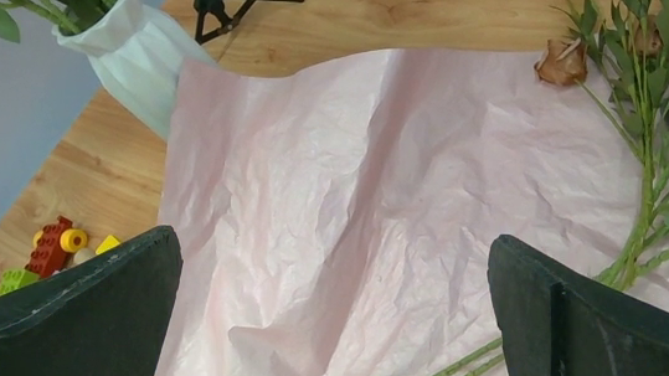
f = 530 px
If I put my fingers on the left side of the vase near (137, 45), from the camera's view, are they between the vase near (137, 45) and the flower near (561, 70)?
no
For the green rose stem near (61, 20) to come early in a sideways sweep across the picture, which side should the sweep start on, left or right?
left
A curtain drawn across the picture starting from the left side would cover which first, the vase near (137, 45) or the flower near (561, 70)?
the vase
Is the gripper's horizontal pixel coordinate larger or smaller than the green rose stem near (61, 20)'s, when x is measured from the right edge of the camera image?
smaller
